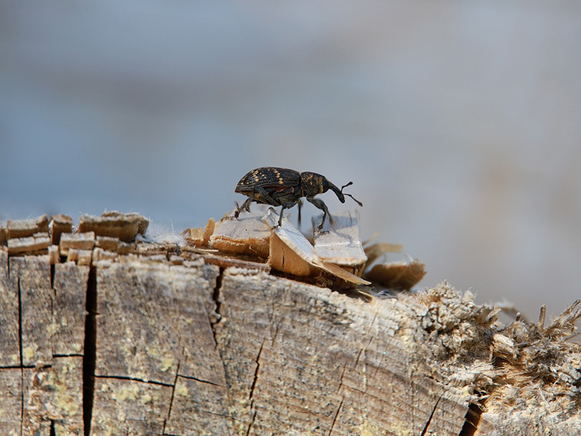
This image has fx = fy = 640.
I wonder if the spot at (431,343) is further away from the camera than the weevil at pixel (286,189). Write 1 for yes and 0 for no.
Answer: 0
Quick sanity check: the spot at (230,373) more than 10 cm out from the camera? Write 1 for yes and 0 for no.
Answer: 0
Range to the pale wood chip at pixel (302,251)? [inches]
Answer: roughly 2.2 in
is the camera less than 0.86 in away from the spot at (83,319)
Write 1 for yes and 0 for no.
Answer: 0
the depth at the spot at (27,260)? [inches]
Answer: roughly 1.9 in
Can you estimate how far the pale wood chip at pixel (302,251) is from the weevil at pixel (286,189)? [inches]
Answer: roughly 0.8 in
